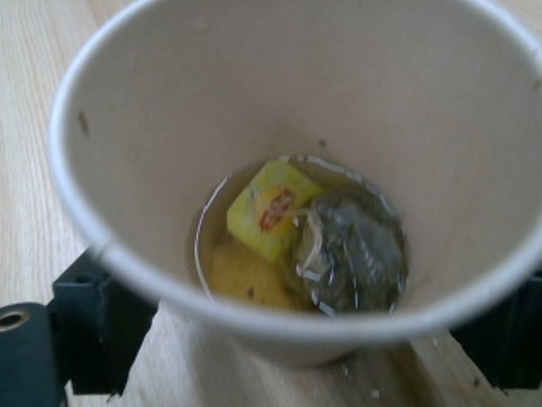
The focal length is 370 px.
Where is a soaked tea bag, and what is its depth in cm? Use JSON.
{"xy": [349, 253], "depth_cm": 9.3}
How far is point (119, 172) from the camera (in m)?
0.068
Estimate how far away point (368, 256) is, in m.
0.091
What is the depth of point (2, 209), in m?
0.149
